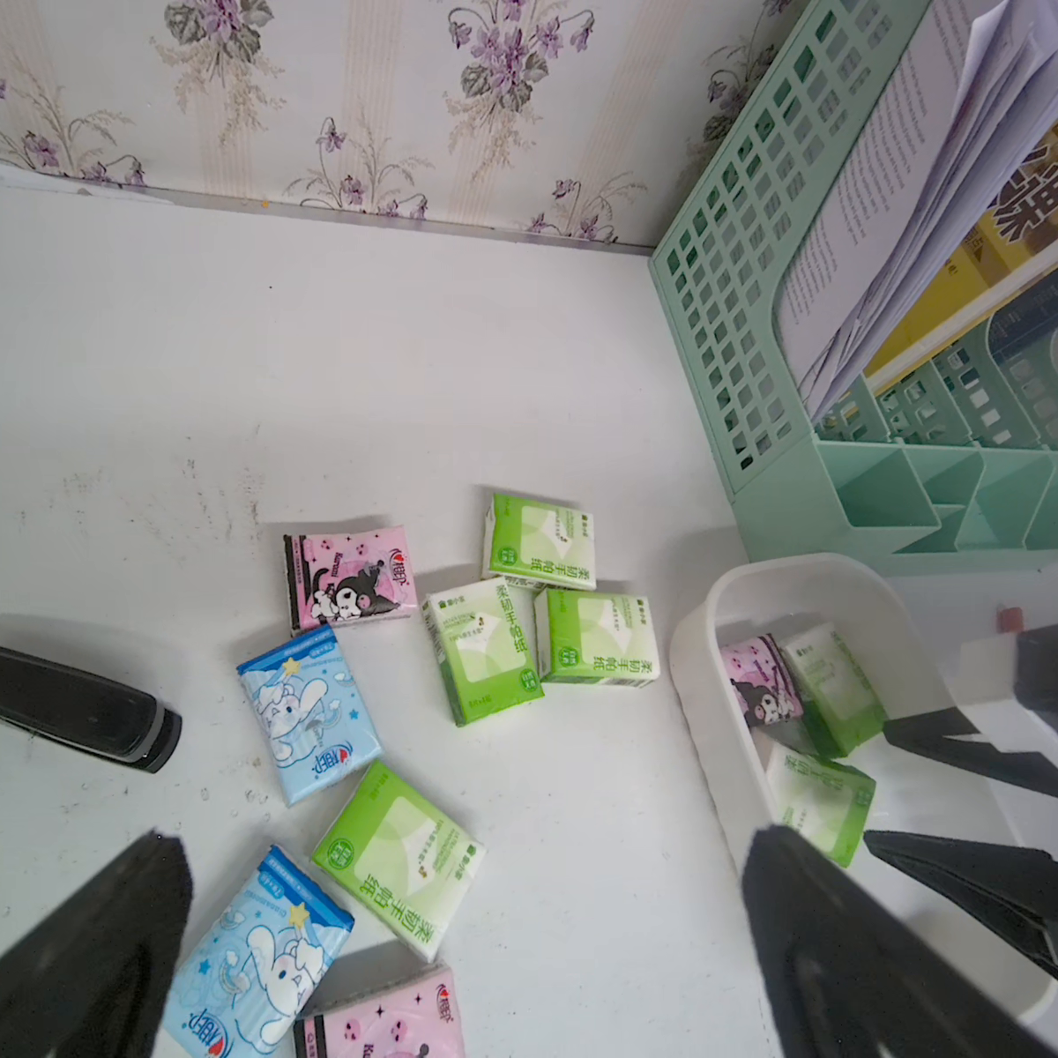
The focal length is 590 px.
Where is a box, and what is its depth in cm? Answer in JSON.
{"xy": [596, 637], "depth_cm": 37.2}
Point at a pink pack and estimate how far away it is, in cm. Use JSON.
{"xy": [349, 570], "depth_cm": 35.1}
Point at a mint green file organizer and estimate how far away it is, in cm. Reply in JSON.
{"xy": [960, 472], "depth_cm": 46.3}
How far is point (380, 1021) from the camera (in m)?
0.271
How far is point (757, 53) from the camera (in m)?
0.502
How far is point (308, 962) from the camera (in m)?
0.272
